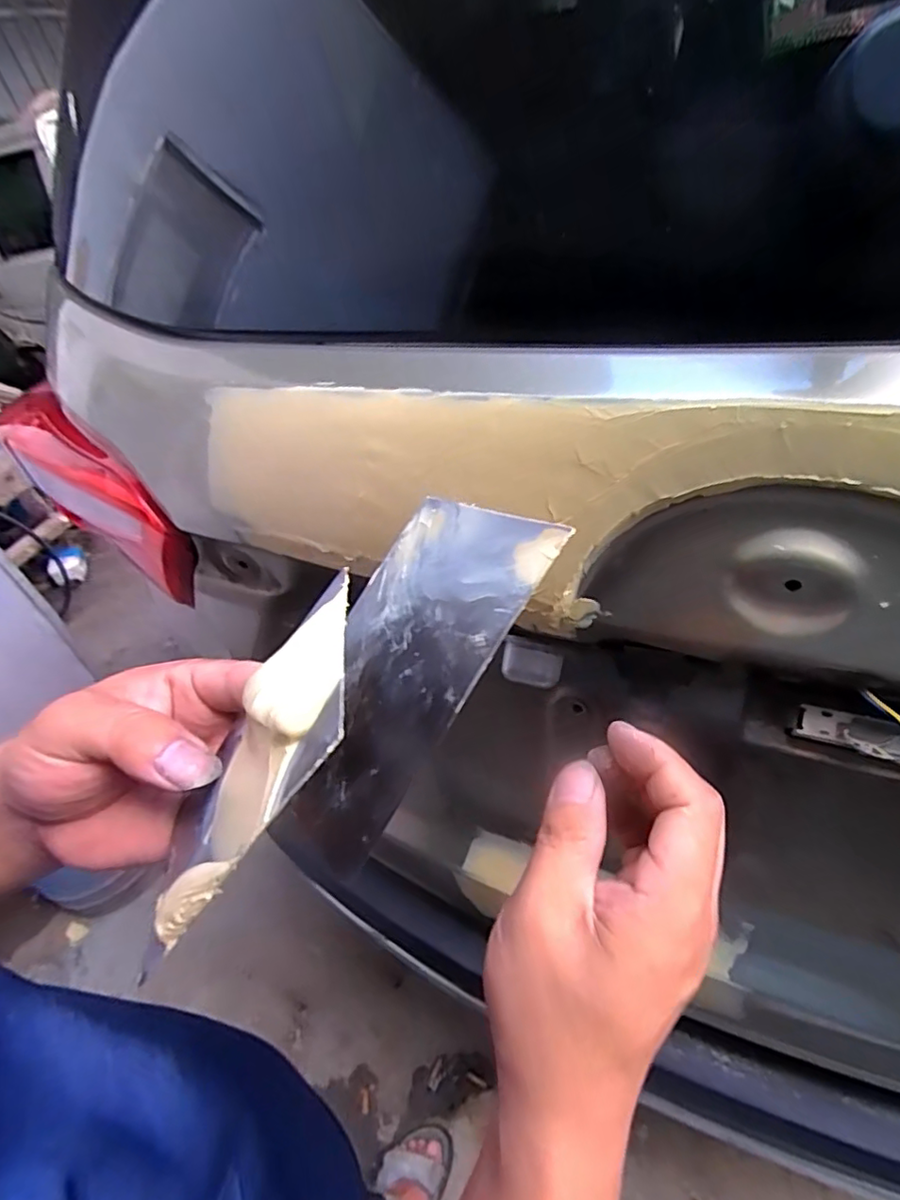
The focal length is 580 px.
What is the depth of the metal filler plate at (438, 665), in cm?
21.2
